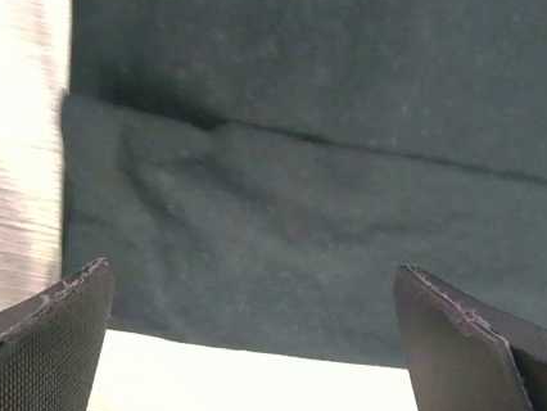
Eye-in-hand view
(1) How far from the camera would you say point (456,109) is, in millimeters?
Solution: Close to 221 millimeters.
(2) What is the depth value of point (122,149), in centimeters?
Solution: Maybe 22.2 centimeters.
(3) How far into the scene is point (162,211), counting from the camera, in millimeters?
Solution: That's 237 millimeters.
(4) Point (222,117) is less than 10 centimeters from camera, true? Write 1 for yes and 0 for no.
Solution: 0
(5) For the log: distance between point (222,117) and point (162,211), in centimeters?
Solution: 5.4 centimeters or so.
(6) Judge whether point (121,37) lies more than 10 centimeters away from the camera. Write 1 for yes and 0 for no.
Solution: 1
